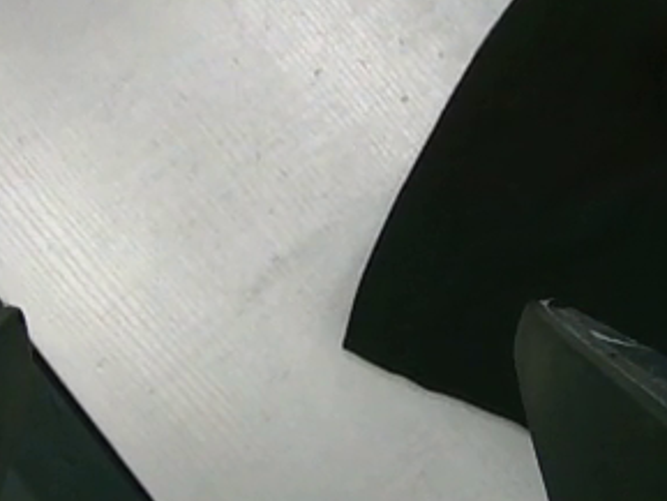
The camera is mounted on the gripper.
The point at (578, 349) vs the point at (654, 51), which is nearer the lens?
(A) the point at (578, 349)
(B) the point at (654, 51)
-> A
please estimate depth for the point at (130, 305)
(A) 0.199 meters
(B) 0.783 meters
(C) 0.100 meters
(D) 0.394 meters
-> D
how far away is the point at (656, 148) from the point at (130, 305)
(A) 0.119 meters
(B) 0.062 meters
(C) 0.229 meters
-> C
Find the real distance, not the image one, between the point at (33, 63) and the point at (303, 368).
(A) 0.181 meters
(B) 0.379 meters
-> A
